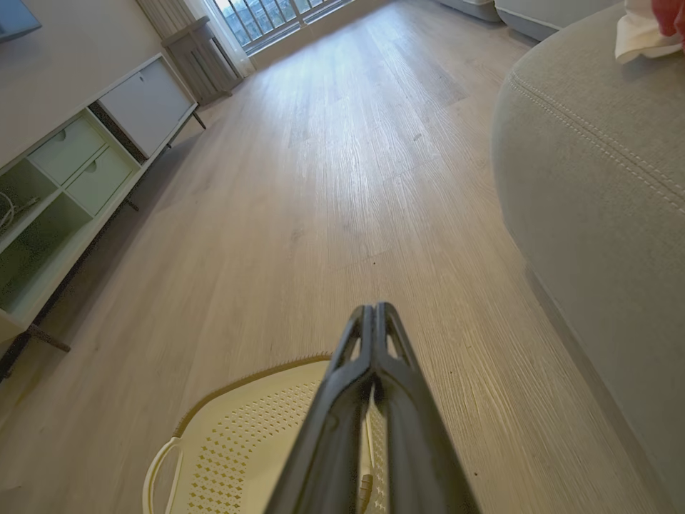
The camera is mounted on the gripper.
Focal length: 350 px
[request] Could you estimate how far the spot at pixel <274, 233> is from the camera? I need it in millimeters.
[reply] I'd say 1097 mm.
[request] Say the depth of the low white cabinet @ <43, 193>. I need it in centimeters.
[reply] 132.8 cm.
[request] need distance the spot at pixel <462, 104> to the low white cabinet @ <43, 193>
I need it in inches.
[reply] That's roughly 59.5 in.
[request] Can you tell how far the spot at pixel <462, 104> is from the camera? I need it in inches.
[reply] Approximately 43.9 in.
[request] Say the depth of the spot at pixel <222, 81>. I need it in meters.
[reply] Close to 3.232 m.
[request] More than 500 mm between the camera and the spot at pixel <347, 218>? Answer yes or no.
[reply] Yes.
